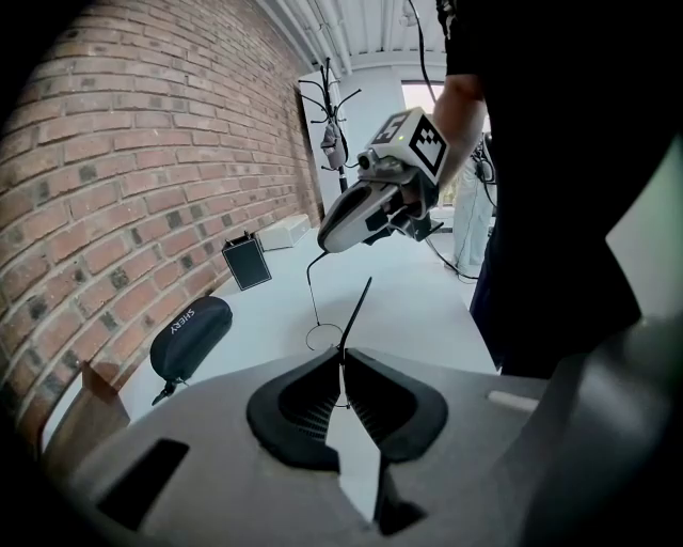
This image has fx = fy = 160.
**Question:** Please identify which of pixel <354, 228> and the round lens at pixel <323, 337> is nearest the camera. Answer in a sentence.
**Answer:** In this photo, of pixel <354, 228> and the round lens at pixel <323, 337>, the one closer to the camera is pixel <354, 228>.

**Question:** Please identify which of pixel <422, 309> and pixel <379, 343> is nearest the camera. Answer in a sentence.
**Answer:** In this photo, of pixel <422, 309> and pixel <379, 343>, the one closer to the camera is pixel <379, 343>.

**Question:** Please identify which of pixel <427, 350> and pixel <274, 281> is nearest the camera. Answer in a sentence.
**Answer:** In this photo, of pixel <427, 350> and pixel <274, 281>, the one closer to the camera is pixel <427, 350>.

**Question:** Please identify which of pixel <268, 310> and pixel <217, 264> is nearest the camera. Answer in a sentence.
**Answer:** In this photo, of pixel <268, 310> and pixel <217, 264>, the one closer to the camera is pixel <268, 310>.

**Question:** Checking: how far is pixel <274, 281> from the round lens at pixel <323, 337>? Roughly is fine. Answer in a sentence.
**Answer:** The direct distance between pixel <274, 281> and the round lens at pixel <323, 337> works out to 23 centimetres.

